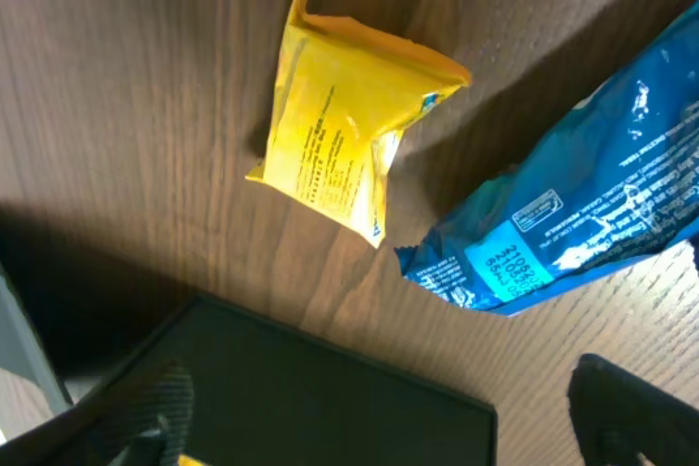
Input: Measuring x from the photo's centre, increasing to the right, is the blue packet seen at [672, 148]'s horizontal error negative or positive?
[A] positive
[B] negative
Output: [A]
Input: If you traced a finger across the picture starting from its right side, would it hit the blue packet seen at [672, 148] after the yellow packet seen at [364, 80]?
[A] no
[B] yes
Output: [A]
